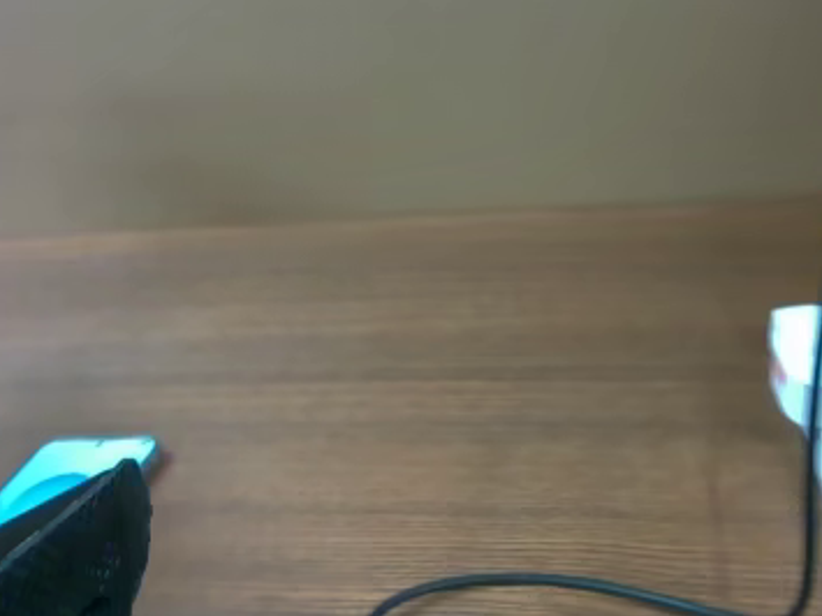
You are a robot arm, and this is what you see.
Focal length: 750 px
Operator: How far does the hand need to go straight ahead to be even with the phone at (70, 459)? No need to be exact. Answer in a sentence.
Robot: Counting only the direction the gripper points, the phone at (70, 459) is ahead of the jaw tips by 23 centimeters.
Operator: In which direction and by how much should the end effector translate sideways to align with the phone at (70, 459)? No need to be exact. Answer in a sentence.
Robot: The left/right gap between the gripper fingers and the phone at (70, 459) measures 23 centimeters to the left.
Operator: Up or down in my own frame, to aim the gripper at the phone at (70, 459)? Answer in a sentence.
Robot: To aim directly at the phone at (70, 459), the end effector must shift, in its own frame, down.
